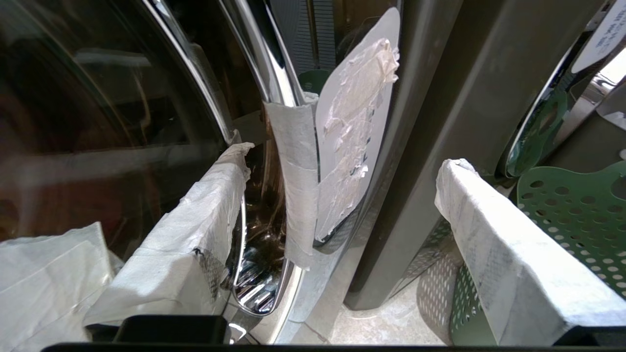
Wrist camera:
Checking: how far is the surface at column 590, row 168 from my camera right now (centimeters)? Number only. 64.2
Between the surface at column 368, row 255 and the surface at column 545, row 218, how much farther out is the latter (centimeters)? Number only. 13.0
Which of the surface at column 451, row 55 or the surface at column 605, row 266 is the shorter distance from the camera? surface at column 451, row 55
Measure the straight-line distance from the surface at column 605, row 266 to the surface at column 451, row 55. Report lengths in centimeters. Number only. 62.8
Estimate the real-world distance between the surface at column 368, row 255 and the surface at column 590, row 168. Report lengths in centimeters. Number only. 54.8
